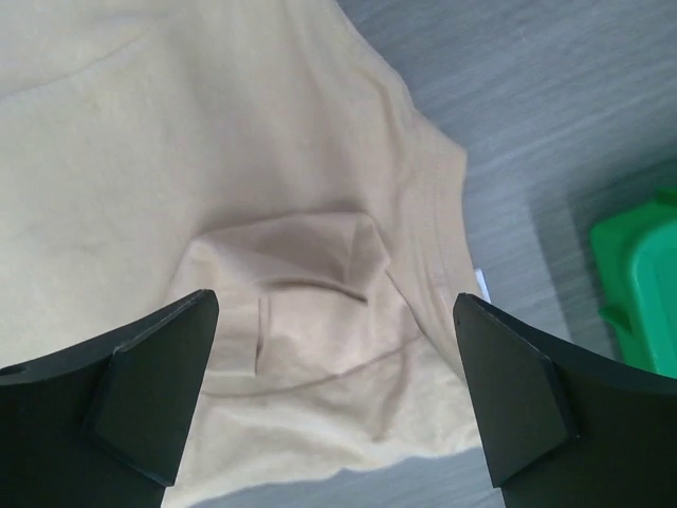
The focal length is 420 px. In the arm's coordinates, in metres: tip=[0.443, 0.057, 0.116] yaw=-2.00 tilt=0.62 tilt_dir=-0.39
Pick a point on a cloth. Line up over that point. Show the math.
Cloth: at (163, 122)
Where the gripper would land: (339, 246)
Offset right in the image ≈ -0.097 m
Offset up in the image ≈ 0.067 m
Image right, in the arm's axes = (cos(yaw), sin(yaw)) = (cos(-2.00), sin(-2.00)) = (-0.416, -0.909)
Image up, in the arm's axes = (-sin(yaw), cos(yaw)) = (0.909, -0.416)
Move = offset right × image right + offset up × image up = -0.097 × (-0.416, -0.909) + 0.067 × (0.909, -0.416) = (0.101, 0.060) m
New position = tip + move = (0.443, 0.057) + (0.101, 0.060) = (0.544, 0.117) m
Distance to move = √(0.101² + 0.060²) = 0.117 m
Lined up before moving (within 0.02 m)? 0.117 ≥ 0.02, so no
